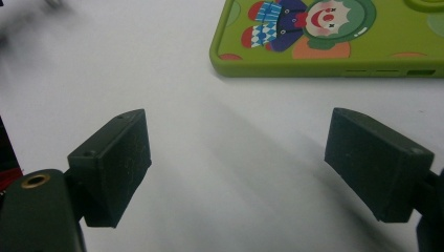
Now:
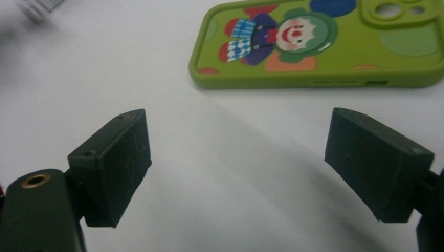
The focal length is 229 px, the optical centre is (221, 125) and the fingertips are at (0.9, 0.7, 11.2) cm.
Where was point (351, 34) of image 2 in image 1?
[392, 17]
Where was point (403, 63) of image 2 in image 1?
out of view
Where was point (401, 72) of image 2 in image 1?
out of view
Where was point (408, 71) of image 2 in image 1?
out of view
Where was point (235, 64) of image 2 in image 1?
[259, 50]
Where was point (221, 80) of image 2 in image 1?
[244, 67]
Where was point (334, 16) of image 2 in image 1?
out of view
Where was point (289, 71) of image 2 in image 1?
[319, 59]
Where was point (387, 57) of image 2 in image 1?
[436, 43]
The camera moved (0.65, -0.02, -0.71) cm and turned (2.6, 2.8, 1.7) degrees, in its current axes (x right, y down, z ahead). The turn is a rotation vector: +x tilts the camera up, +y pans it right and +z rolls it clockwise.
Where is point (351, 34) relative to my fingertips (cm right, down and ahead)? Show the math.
In image 1: (392, 17)
Lens distortion: small
With the camera's turn undone = (392, 17) rotated by (-2.6, -2.8, -1.7) degrees = (369, 28)
Disparity in x = 369 - 351 = 18 px
Pixels from centre = 369 - 221 = 148 px
Depth = (focal length * move right - pixels from centre * move ahead) / disparity = (229 * 0.65 - 148 * (-0.71)) / 18 = (148.85 - (-105.08)) / 18 = 253.93 / 18 = 14.1 cm
Right of the camera = (x - centre x) * depth / focal length = (351 - 221) * 14.1 / 229 = 8.0 cm
Down from the camera = (y - centre y) * depth / focal length = (34 - 125) * 14.1 / 229 = -5.6 cm
From the fingertips = (right, down, depth) - fingertips = (8.0, -5.6, 14.1) - (0.9, 0.7, 11.2) = (7.1, -6.3, 2.9) cm
Would the fingertips close on that exact spot? no
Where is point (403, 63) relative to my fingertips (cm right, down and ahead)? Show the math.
In image 1: out of view, so can't triangulate
Depth ≈ 12.1 cm
Right of the camera = (x - centre x) * depth / focal length = (403 - 221) * 12.1 / 229 = 9.6 cm
Down from the camera = (y - centre y) * depth / focal length = (63 - 125) * 12.1 / 229 = -3.3 cm
From the fingertips = (right, down, depth) - fingertips = (9.6, -3.3, 12.1) - (0.9, 0.7, 11.2) = (8.7, -4.0, 0.9) cm
Would the fingertips close on that exact spot? no
